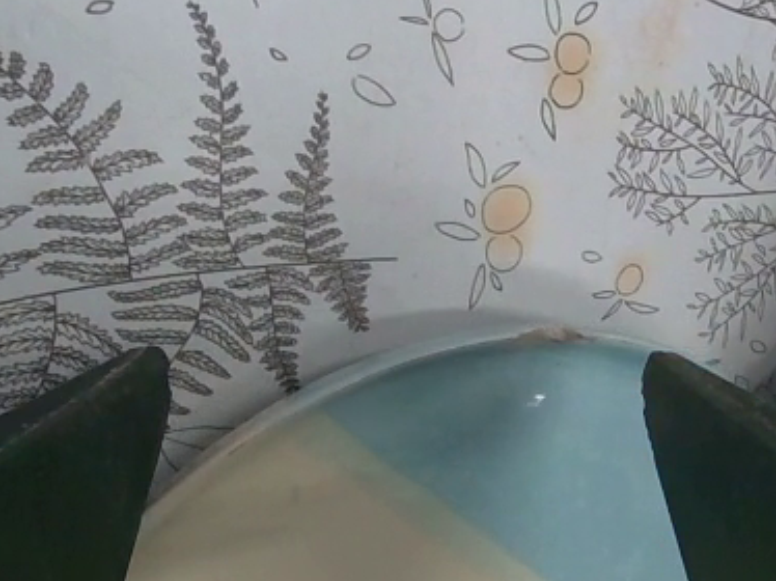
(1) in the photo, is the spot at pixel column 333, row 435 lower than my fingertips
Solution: yes
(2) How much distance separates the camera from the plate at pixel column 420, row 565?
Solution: 0.184 m
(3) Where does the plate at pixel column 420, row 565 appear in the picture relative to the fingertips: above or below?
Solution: below
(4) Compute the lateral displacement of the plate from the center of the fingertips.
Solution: 0.003 m to the right
